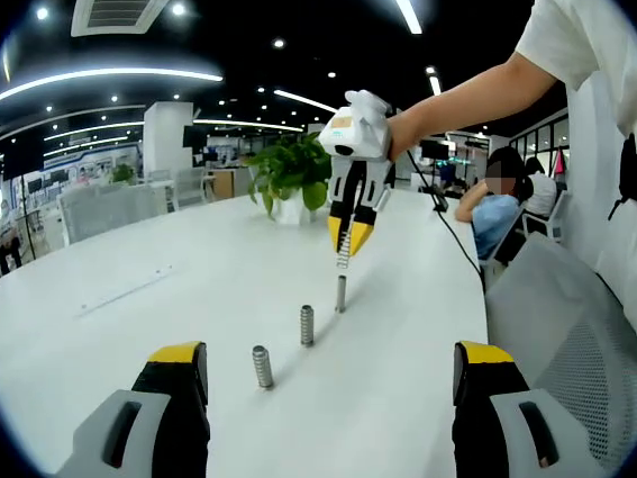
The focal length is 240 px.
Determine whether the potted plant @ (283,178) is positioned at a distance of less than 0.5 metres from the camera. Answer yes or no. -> No
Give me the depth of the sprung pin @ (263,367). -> ~20.2 centimetres
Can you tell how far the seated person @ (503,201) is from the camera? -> ~83.8 centimetres
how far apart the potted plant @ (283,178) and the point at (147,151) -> ~561.2 centimetres
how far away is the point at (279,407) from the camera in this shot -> ~18.9 centimetres
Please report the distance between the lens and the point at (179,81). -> ~345.8 centimetres
